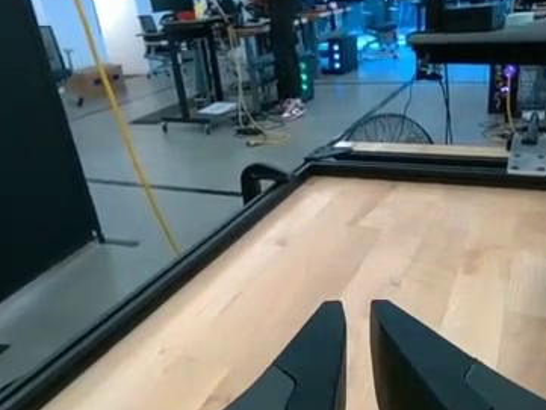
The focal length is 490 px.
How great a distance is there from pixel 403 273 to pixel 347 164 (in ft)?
0.951

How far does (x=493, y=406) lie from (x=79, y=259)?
2677mm

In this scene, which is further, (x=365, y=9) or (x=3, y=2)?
(x=365, y=9)

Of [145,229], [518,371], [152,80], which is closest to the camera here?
[518,371]

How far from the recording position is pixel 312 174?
0.749m

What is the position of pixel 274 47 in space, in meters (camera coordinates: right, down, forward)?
(0.025, -1.515, 4.828)

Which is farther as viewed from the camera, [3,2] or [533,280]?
[3,2]

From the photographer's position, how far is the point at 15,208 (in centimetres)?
228.0

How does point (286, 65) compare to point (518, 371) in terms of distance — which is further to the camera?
point (286, 65)

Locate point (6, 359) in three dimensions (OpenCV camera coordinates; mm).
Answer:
(-967, 564, 1814)

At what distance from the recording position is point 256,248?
0.554 m

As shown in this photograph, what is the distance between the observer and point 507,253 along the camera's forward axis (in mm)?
478

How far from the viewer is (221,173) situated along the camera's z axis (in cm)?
349.4

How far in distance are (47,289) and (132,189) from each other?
1235mm

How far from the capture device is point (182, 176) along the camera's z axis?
3564mm

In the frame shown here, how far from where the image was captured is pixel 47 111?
245.7 centimetres

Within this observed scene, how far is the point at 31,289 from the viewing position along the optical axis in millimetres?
2305

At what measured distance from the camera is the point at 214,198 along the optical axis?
3.083m

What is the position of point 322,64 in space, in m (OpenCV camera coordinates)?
(0.563, -1.551, 5.482)

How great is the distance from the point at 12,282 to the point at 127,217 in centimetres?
82.8

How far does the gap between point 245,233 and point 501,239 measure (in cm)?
29.0

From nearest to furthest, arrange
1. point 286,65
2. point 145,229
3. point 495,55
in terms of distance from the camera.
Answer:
point 495,55
point 145,229
point 286,65

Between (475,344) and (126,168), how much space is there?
374.7cm
